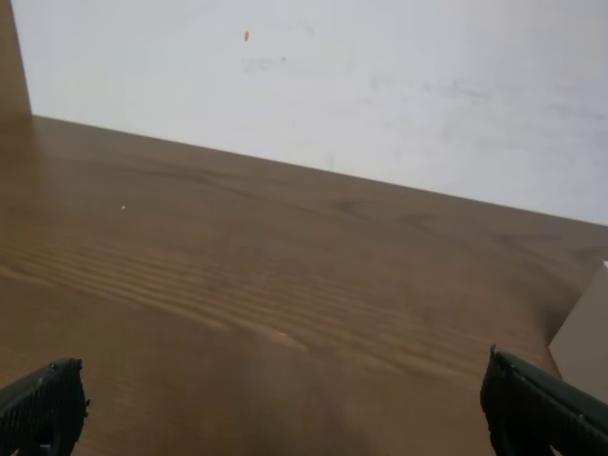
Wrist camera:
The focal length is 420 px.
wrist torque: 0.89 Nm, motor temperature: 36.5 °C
Question: closer to camera: pixel (337,260) or pixel (80,92)?
Answer: Pixel (337,260).

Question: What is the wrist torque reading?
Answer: The wrist torque reading is 0.89 Nm.

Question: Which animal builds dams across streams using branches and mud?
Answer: Beavers build dams across streams using branches and mud.

Question: depth from camera for the white wall near (374,74)
(in centimeters)
Answer: 55.1 cm.

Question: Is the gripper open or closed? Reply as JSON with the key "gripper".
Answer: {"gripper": "open"}

Question: Checking: how far is pixel (524,87) from my camera right now? (in centimeters)
Answer: 53.1 cm.

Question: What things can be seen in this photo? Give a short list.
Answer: Brown wooden surface, white wall, two black gripper fingers, pale object at right edge

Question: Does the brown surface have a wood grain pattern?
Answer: Yes, it does.

